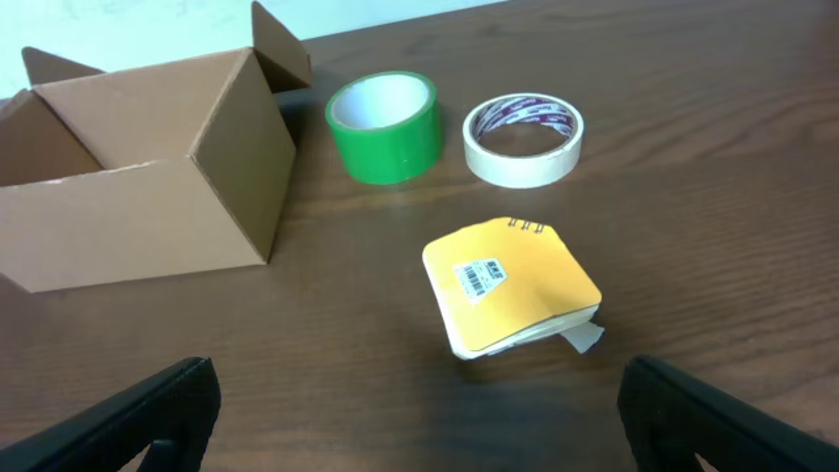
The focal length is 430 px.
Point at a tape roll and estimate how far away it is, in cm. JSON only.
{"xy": [531, 171], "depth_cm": 30.1}
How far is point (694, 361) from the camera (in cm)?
21.2
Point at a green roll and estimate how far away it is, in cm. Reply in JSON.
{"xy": [383, 113], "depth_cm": 36.9}
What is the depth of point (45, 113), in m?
0.34
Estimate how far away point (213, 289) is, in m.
0.29
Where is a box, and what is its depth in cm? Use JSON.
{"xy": [147, 150], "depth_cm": 37.5}
